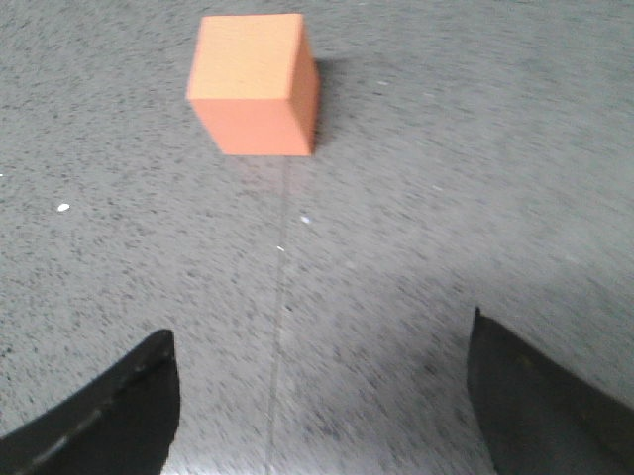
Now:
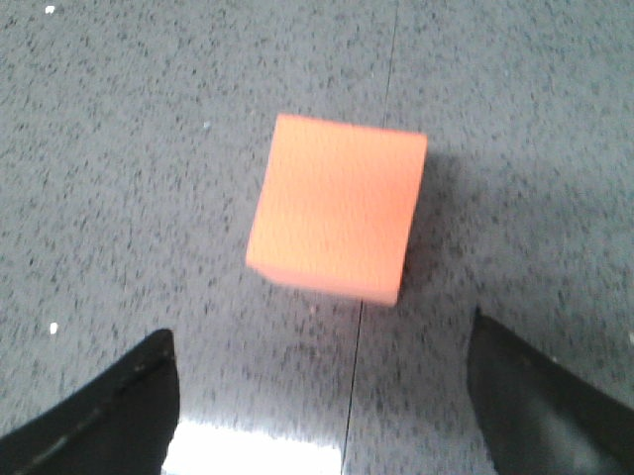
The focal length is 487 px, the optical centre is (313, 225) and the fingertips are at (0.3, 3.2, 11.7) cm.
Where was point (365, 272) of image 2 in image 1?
[266, 92]
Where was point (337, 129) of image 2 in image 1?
[241, 18]
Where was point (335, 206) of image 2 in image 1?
[243, 59]
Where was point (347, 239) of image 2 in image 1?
[252, 76]
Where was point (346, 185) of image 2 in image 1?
[249, 46]
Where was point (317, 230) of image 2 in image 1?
[233, 74]
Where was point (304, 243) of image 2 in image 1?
[225, 83]
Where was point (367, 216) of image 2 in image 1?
[264, 61]
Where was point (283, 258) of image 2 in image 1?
[212, 93]
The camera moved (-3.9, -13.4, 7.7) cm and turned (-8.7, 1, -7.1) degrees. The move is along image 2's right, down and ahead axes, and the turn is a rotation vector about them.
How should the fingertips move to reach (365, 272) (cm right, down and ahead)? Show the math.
Match in image 1: (266, 92)
Lens distortion: small
Corrected for the turn = (266, 92) rotated by (8.7, -1, 7.1) degrees = (277, 3)
Parallax in y = 3 - 272 = -269 px
Pixels from centre = 3 - 225 = -222 px
Depth = (focal length · move down - pixels from centre · move ahead) / parallax = (487 · (-13.4) - (-222) · 7.7) / (-269) = (-6525.8 - (-1709.4)) / (-269) = -4816.4 / (-269) = 17.9 cm
Right of the camera = (x - centre x) · depth / focal length = (365 - 313) · 17.9 / 487 = 1.9 cm
Down from the camera = (y - centre y) · depth / focal length = (272 - 225) · 17.9 / 487 = 1.7 cm
From the fingertips = (right, down, depth) - fingertips = (1.9, 1.7, 17.9) - (0.3, 3.2, 11.7) = (1.6, -1.5, 6.2) cm
Would closing now pinch that exact spot? no
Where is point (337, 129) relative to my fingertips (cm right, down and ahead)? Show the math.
Match in image 1: (241, 18)
Lens distortion: small
Corrected for the turn = (241, 18) rotated by (8.7, -1, 7.1) degrees = (259, -85)
Parallax in y = -85 - 129 = -214 px
Pixels from centre = -85 - 225 = -310 px
Depth = (focal length · move down - pixels from centre · move ahead) / parallax = (487 · (-13.4) - (-310) · 7.7) / (-214) = (-6525.8 - (-2387)) / (-214) = -4138.8 / (-214) = 19.3 cm
Right of the camera = (x - centre x) · depth / focal length = (337 - 313) · 19.3 / 487 = 1.0 cm
Down from the camera = (y - centre y) · depth / focal length = (129 - 225) · 19.3 / 487 = -3.8 cm
From the fingertips = (right, down, depth) - fingertips = (1.0, -3.8, 19.3) - (0.3, 3.2, 11.7) = (0.7, -7.0, 7.6) cm
Would closing now pinch that exact spot? no
